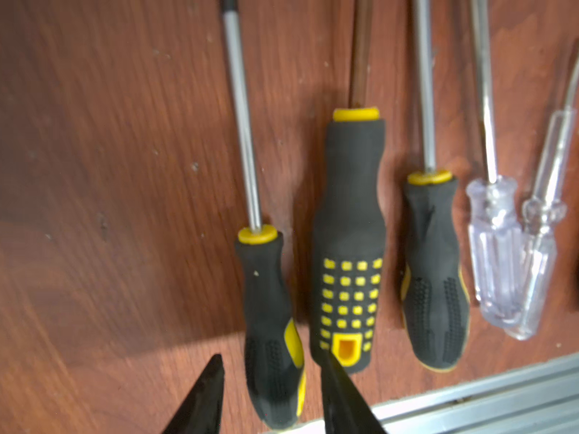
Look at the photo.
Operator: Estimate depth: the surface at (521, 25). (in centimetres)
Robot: 9.4 centimetres.
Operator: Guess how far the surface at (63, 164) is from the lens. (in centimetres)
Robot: 7.5 centimetres.
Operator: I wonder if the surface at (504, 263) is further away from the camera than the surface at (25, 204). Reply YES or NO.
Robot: YES.
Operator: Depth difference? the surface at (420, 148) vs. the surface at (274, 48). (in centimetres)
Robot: 2.2 centimetres.
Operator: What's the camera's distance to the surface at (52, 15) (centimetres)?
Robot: 6.4 centimetres.
